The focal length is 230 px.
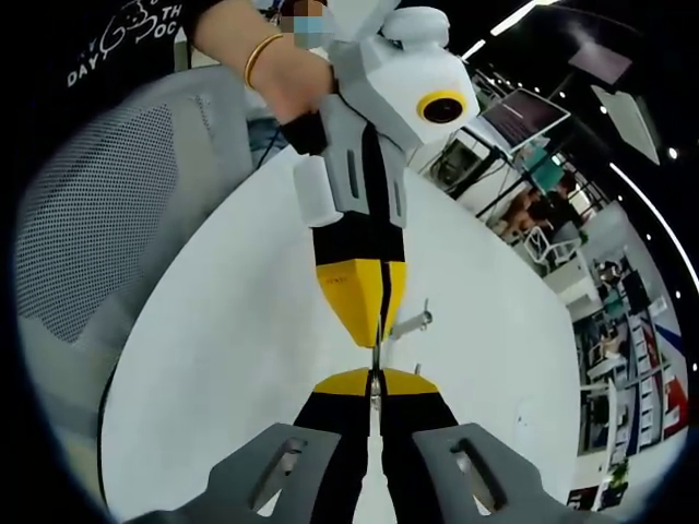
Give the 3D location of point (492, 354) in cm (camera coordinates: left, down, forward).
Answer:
(-22.0, 15.0, 33.5)

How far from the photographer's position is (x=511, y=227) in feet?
6.136

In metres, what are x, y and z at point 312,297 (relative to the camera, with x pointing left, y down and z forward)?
(0.055, 0.033, 0.244)

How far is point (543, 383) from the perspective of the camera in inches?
15.03

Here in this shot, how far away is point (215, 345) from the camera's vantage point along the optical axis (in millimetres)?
171

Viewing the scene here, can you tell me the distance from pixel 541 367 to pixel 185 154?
2.524ft

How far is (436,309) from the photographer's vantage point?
1.056ft

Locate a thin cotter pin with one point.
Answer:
(377, 352)

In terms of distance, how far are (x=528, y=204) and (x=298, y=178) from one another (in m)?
2.344

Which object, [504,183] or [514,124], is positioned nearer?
[514,124]

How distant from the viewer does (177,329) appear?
0.157 m

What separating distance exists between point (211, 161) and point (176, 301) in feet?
0.585

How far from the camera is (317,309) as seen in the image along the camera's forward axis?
0.240 m

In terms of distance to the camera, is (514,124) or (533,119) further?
(514,124)

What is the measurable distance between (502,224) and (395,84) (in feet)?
7.830

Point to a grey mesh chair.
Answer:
[99, 209]

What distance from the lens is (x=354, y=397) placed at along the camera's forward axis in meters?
0.080

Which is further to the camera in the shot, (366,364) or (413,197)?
(413,197)

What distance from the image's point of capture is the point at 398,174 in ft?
0.475
